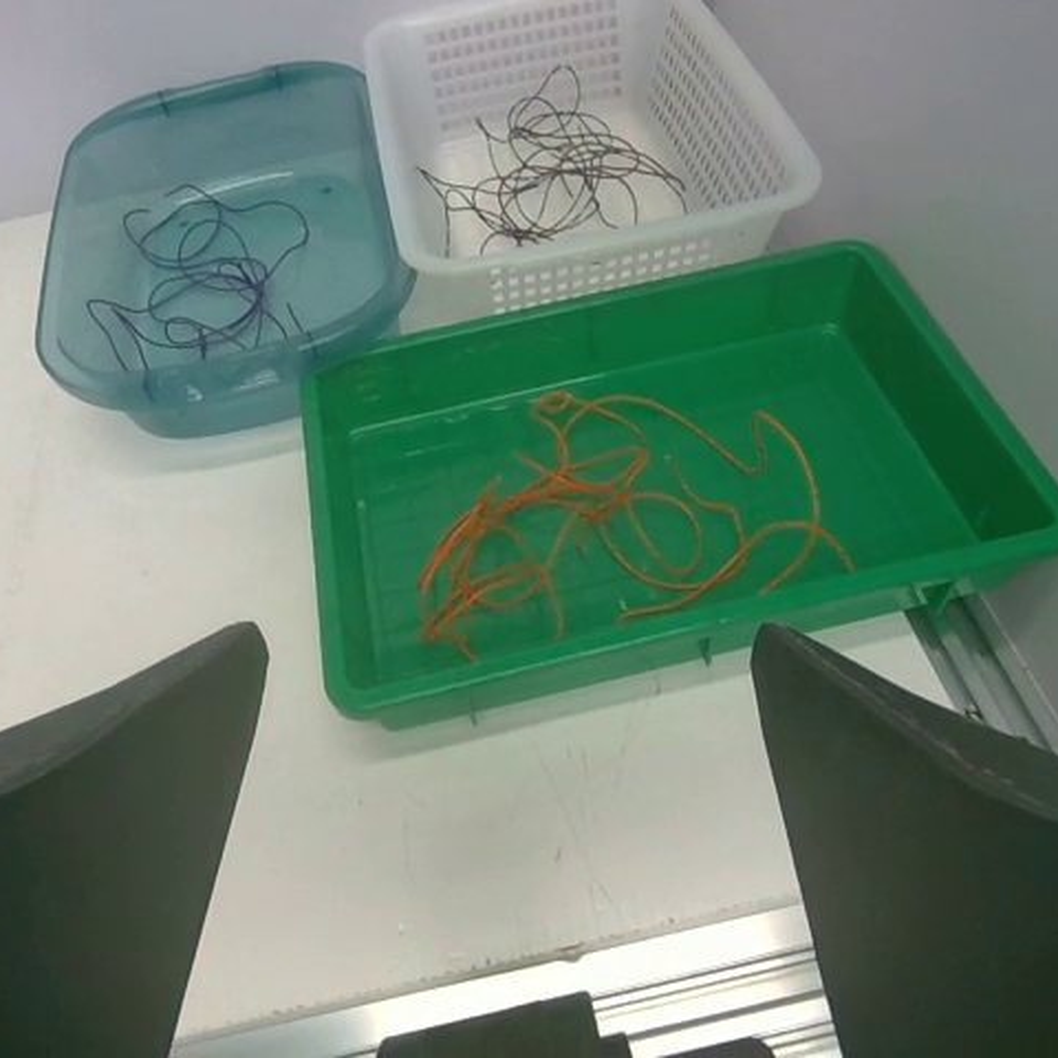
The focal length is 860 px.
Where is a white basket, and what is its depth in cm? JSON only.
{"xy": [664, 76], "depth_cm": 71.7}
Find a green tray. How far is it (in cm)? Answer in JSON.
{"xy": [810, 336], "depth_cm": 58.2}
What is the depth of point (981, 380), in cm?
47.0
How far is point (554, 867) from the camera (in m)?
0.404
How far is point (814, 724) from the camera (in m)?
0.121
